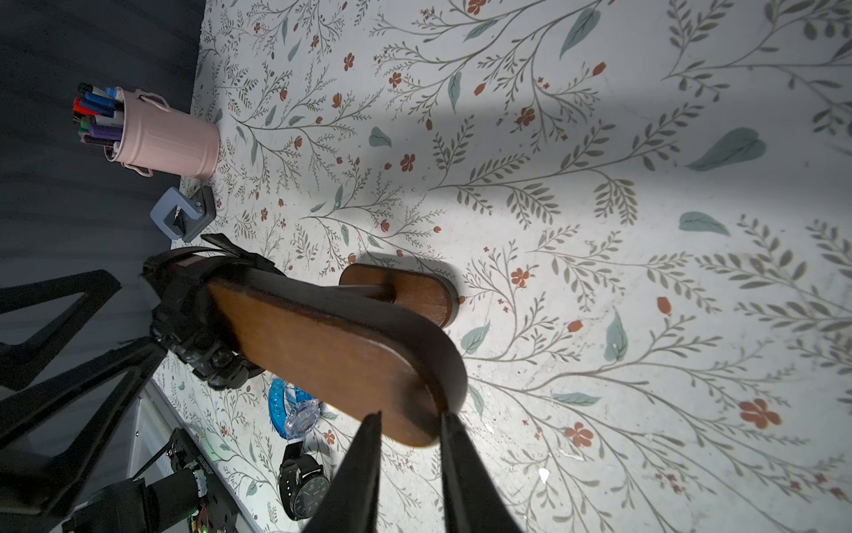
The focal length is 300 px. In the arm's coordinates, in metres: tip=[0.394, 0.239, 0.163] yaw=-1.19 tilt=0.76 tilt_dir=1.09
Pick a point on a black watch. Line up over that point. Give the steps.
Black watch: pixel (303, 482)
Spot straight below the gripper: (419, 428)
Gap right in the picture ≈ -0.214 m
Gap up in the picture ≈ -0.143 m
Picture right, in the arm's axes = (cos(yaw), sin(yaw)) = (cos(-1.19), sin(-1.19)) = (0.372, -0.928)
Picture up, in the arm's axes = (-sin(yaw), cos(yaw)) = (0.928, 0.372)
Move = gap right * picture right + gap up * picture up = -0.214 * (0.372, -0.928) + (-0.143) * (0.928, 0.372) = (-0.212, 0.145) m
Goal = tip + move = (0.394, 0.239) + (-0.212, 0.145) = (0.182, 0.384) m
Distance to move = sqrt((-0.212)^2 + 0.145^2) = 0.257 m
Lined up before moving (within 0.02 m)? 0.257 >= 0.02, so no
